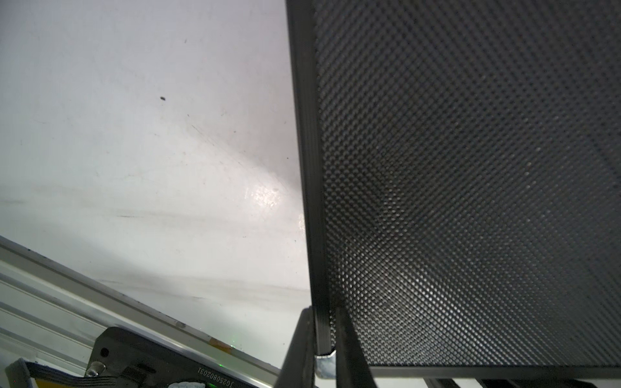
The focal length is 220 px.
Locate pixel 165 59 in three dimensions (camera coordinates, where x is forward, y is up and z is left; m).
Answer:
(0.110, 0.063, 0.076)

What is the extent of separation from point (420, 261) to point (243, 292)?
5.10 inches

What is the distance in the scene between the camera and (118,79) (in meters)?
0.114

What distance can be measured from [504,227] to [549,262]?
0.026 meters

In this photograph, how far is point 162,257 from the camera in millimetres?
153

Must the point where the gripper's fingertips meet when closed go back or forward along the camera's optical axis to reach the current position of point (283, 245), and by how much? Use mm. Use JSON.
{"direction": "forward", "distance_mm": 50}

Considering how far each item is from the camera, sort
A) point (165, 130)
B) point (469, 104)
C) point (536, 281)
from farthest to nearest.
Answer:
point (165, 130) → point (536, 281) → point (469, 104)

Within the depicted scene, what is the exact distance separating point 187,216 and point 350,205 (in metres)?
0.117

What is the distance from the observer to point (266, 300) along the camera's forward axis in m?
0.161

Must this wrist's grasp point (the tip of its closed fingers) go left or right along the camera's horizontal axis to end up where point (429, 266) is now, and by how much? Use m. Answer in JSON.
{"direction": "right", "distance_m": 0.043}

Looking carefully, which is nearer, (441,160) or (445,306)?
(441,160)

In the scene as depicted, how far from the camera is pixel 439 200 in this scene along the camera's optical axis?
73 mm

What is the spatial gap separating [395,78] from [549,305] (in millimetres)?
109

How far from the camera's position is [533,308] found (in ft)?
0.296

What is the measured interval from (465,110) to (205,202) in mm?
138

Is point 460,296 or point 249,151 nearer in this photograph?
point 460,296

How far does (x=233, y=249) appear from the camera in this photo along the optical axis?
0.485 ft

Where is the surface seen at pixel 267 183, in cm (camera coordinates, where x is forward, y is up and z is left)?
(13.1, 0.5, 2.9)

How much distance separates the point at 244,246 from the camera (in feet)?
0.481

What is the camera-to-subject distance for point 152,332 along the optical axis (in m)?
0.173

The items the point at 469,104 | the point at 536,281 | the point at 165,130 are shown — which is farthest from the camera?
the point at 165,130

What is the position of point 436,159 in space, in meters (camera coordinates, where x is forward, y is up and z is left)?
(0.068, 0.010, -0.038)

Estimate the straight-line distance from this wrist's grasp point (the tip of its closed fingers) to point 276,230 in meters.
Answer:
0.060

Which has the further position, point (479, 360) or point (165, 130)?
point (165, 130)

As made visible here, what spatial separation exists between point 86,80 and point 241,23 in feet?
0.295

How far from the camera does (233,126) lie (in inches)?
4.72

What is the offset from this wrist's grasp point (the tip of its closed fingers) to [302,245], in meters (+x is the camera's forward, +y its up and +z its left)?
(0.049, 0.018, 0.009)
